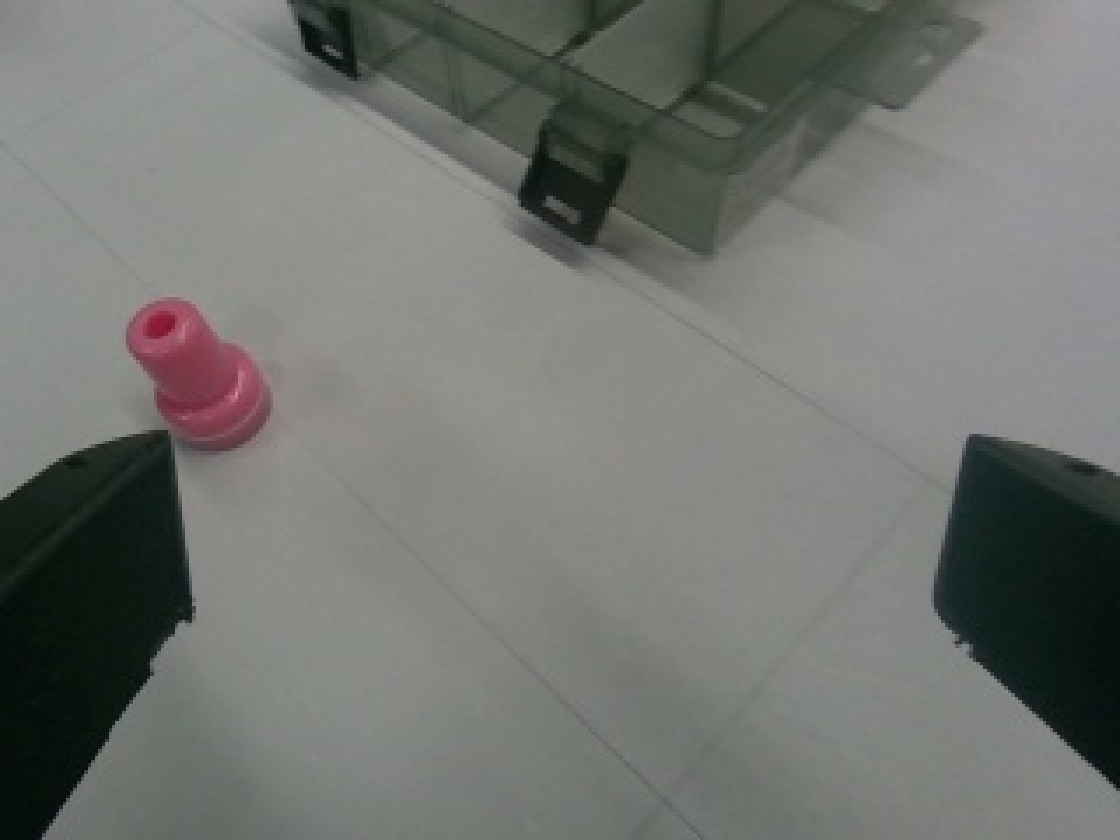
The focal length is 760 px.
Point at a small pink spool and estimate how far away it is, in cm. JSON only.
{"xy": [215, 400], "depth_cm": 18.5}
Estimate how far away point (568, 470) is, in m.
0.18
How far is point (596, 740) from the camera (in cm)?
15.2
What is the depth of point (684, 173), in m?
0.19
